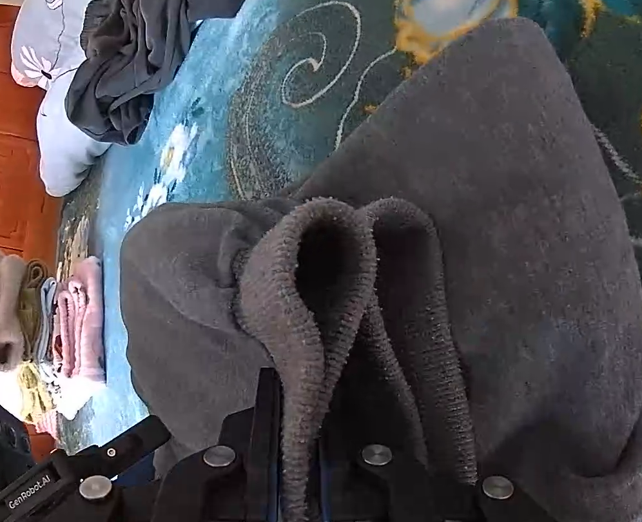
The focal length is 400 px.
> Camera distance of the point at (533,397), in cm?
9.5 centimeters
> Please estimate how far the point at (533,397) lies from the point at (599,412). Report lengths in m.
0.021 meters
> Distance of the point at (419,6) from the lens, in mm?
178 millimeters
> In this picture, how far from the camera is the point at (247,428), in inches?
3.5 inches
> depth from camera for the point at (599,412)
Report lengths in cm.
8.1 centimeters
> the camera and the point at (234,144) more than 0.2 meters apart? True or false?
true
